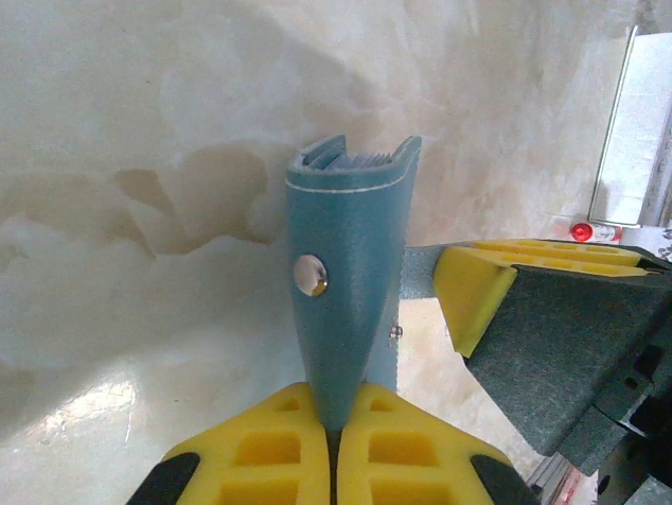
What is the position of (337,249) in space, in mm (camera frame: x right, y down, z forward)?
(0, 0, 66)

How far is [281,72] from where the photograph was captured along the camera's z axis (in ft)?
0.371

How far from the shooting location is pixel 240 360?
0.123m

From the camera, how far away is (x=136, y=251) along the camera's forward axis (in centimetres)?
9.4

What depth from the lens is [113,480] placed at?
101mm

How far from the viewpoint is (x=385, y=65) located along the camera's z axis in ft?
0.469

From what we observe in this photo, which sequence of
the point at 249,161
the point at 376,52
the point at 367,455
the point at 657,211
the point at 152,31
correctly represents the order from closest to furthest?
the point at 367,455, the point at 152,31, the point at 249,161, the point at 376,52, the point at 657,211

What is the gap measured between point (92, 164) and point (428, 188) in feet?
0.428

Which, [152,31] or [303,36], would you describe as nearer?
[152,31]

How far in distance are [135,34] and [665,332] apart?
5.75 inches

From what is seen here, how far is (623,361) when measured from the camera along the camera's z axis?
11.0 centimetres

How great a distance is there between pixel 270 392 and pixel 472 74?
15.8cm

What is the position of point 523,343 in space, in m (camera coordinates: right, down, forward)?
(0.055, 0.026, 0.122)

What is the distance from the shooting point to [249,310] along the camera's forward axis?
4.79 inches

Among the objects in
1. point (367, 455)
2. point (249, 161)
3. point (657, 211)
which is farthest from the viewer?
point (657, 211)

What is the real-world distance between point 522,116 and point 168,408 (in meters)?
0.227

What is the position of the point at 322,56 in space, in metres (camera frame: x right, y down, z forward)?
(-0.004, -0.057, 0.123)

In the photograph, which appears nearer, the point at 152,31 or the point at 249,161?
the point at 152,31

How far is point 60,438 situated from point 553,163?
0.309m

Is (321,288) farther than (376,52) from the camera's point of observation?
No

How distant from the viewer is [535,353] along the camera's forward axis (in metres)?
0.120

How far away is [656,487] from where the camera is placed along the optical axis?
0.102m

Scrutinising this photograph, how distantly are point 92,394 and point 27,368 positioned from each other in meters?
0.016
